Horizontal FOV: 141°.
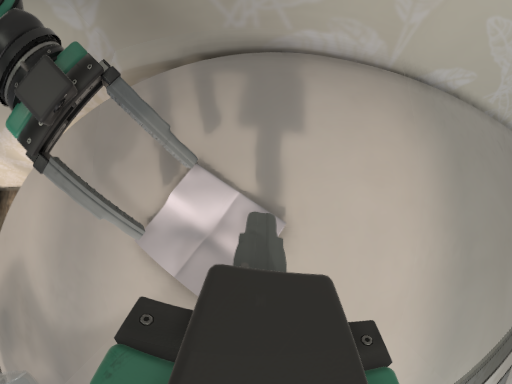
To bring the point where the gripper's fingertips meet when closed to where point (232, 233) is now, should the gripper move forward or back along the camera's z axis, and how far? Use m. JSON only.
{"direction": "forward", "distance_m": 0.027}

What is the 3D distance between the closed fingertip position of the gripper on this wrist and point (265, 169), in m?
0.07

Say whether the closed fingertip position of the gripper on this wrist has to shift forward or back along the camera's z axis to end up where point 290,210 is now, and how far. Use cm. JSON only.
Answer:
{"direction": "forward", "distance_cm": 4.4}

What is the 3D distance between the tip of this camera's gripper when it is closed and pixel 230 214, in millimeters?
46

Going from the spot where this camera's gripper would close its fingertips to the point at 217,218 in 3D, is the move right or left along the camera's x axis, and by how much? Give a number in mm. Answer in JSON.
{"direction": "left", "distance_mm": 42}

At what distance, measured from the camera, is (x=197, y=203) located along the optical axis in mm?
200

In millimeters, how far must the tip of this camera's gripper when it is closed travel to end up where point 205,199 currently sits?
66

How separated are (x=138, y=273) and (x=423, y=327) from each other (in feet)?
1.18

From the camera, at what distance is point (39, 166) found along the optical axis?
91 millimetres

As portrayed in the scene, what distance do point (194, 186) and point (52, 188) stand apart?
24.0 centimetres

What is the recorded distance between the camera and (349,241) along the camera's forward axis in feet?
0.67

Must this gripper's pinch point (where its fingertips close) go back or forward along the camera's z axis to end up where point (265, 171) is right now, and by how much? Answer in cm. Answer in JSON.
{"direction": "forward", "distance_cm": 5.5}

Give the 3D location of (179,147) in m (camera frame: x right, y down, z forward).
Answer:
(-0.062, -0.036, 0.160)

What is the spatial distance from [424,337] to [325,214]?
23.7cm

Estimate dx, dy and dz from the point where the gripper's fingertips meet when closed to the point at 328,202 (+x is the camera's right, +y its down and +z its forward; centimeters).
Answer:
(7.4, -1.3, 4.8)

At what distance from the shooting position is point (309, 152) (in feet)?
0.76

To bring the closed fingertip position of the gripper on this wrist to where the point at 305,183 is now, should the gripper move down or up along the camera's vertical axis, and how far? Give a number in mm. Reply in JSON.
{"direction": "up", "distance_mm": 33}

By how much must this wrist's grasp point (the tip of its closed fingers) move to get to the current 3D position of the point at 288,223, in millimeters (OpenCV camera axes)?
(29, 8, 40)

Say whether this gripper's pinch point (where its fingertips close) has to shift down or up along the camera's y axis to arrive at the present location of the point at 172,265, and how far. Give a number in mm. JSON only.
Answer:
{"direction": "down", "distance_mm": 44}

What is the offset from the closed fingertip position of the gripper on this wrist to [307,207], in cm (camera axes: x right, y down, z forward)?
(5.0, -0.8, 4.5)
